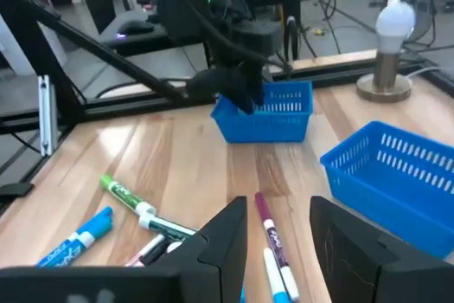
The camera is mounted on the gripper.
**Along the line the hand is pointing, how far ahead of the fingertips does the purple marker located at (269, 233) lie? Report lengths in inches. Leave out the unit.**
6.2

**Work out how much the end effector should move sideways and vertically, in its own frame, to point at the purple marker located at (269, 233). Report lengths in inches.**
right 0.3; down 5.0

